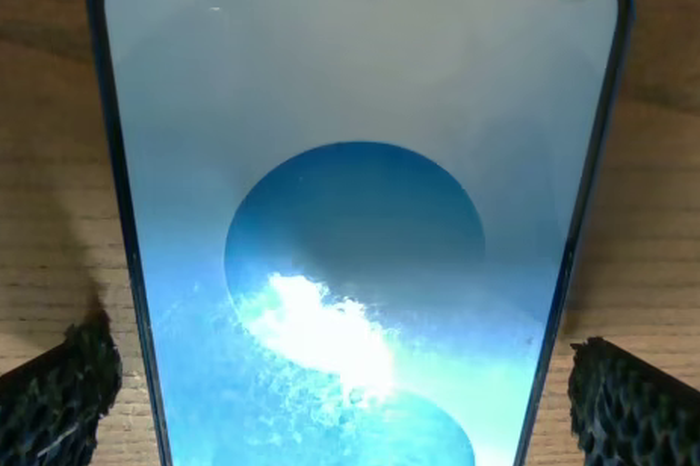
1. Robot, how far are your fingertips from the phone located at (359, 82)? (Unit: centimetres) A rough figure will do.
5
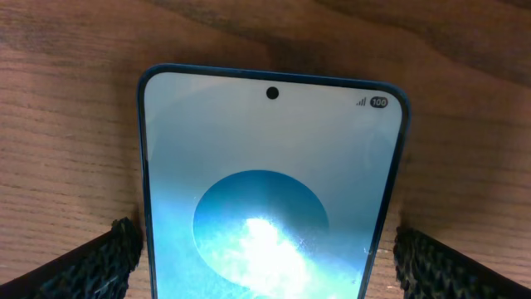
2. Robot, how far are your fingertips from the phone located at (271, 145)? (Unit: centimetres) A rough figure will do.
4
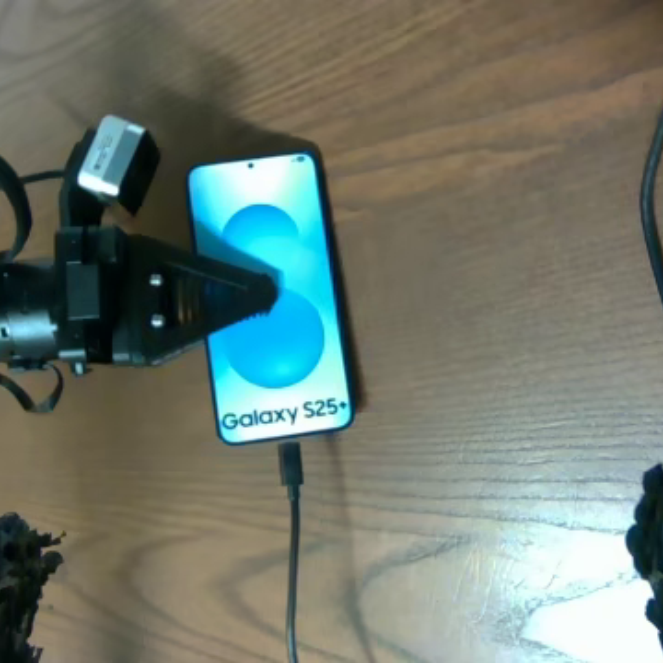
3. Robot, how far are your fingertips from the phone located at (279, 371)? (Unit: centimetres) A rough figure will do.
24
